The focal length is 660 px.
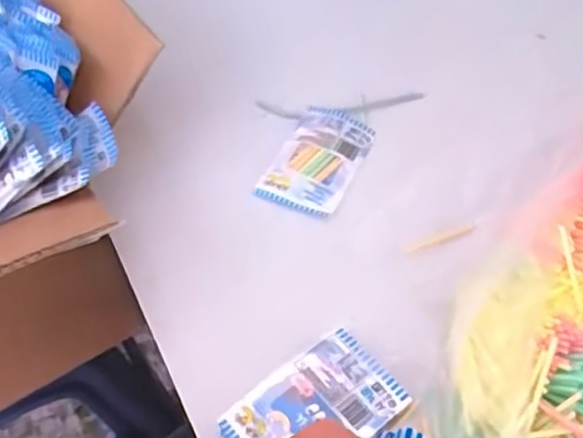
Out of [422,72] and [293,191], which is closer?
[293,191]

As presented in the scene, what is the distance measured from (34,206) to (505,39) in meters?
1.295

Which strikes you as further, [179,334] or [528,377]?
[179,334]

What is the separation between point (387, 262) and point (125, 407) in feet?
2.096

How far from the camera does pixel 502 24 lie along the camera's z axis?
1493 mm

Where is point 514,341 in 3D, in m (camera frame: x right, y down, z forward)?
(0.137, 0.076, 0.405)

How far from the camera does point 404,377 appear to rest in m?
0.427

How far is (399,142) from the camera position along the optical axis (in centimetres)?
55.7

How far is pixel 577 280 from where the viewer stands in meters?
0.428

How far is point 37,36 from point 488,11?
46.43 inches

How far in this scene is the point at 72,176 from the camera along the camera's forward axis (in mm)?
482

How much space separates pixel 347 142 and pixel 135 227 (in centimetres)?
18.8

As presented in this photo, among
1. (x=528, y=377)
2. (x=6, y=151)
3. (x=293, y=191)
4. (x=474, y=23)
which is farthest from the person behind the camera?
(x=474, y=23)

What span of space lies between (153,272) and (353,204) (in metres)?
0.166

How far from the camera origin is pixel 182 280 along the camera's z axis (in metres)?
0.516

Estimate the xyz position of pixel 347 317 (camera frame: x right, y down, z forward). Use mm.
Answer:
(40, 69, 463)

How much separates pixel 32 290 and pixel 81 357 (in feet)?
0.592

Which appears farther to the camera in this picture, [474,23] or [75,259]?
[474,23]

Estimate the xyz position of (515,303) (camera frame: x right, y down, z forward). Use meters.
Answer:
(0.143, 0.054, 0.420)

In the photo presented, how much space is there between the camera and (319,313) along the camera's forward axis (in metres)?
0.475

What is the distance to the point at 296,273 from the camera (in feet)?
1.649

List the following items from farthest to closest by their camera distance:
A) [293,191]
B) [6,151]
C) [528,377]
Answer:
[293,191]
[6,151]
[528,377]

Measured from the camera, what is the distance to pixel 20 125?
1.531 feet
